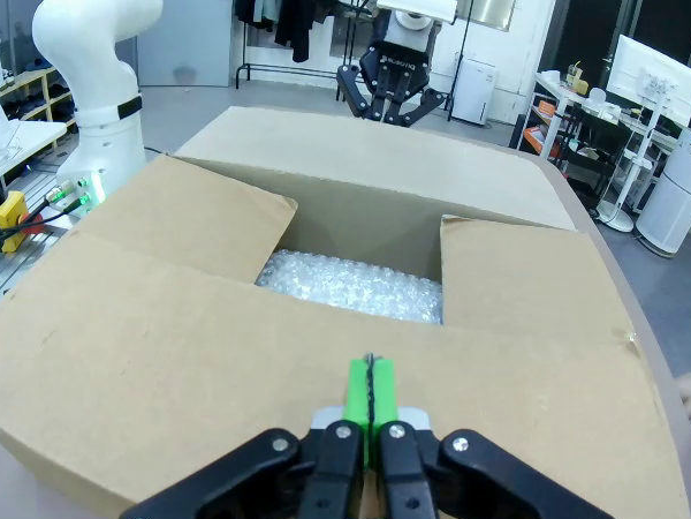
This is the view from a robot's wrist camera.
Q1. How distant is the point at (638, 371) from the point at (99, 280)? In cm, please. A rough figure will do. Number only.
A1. 29

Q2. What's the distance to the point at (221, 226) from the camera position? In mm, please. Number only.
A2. 255

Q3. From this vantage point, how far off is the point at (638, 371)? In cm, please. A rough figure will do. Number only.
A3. 18

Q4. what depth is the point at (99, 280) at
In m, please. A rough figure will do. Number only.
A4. 0.19

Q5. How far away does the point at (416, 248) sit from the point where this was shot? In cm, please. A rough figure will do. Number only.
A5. 33

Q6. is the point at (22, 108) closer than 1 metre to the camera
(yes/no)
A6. No

